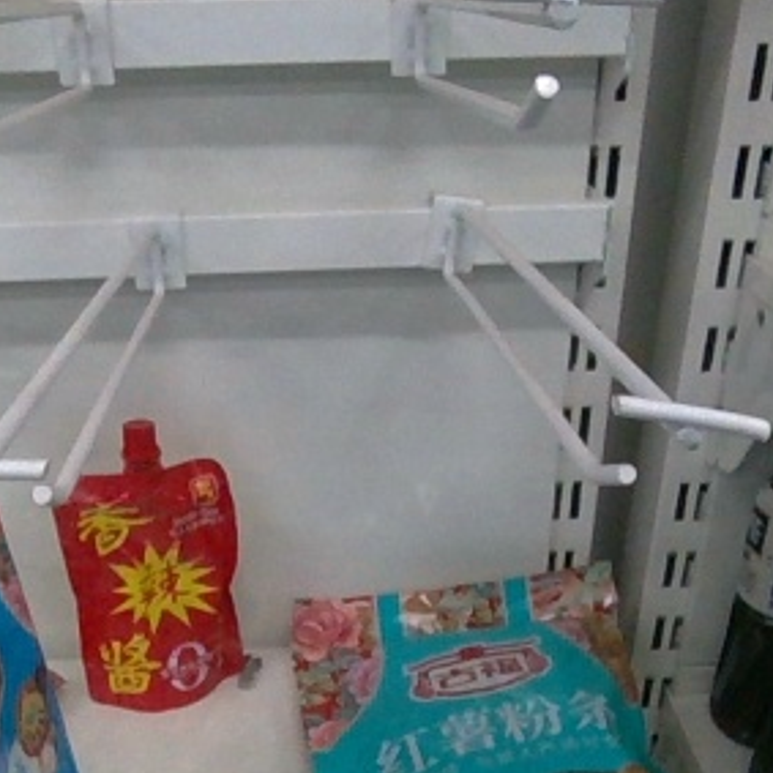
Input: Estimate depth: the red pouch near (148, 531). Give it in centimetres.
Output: About 59.9 centimetres.
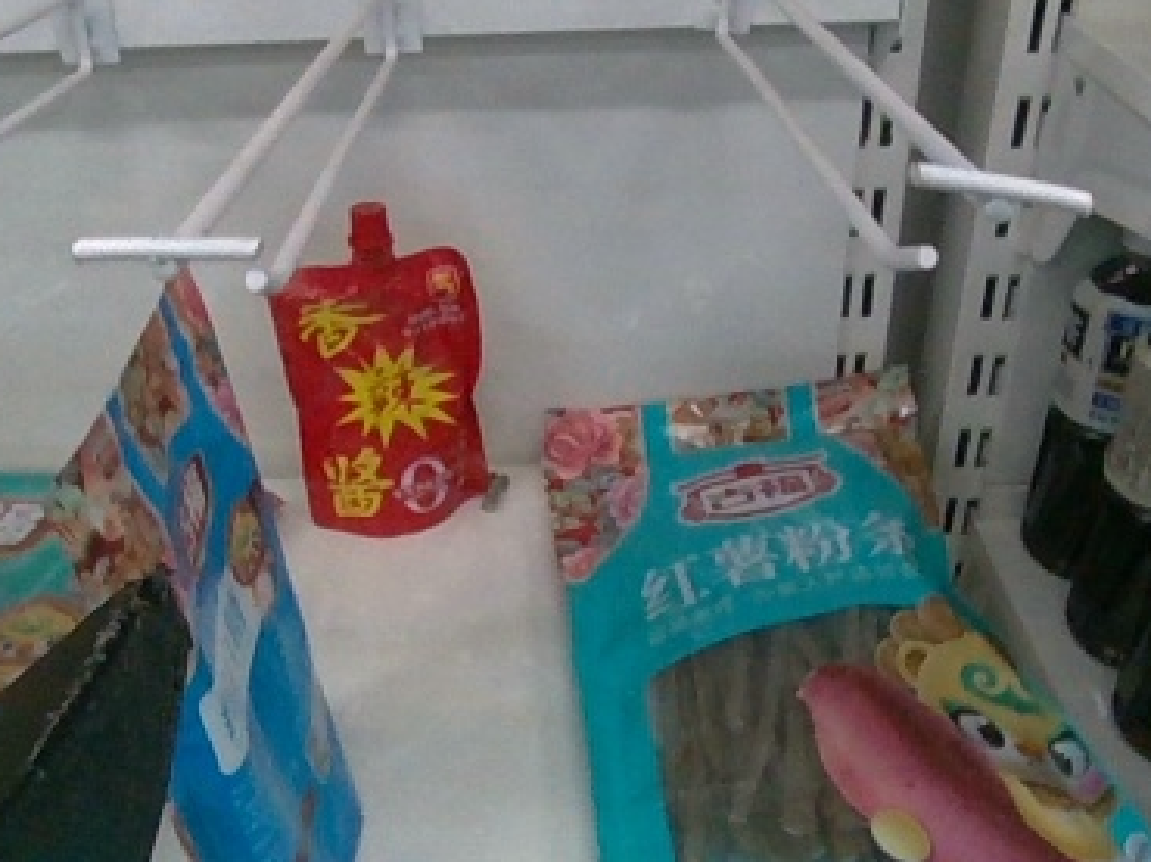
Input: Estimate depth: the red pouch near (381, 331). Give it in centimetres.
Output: About 59.6 centimetres.
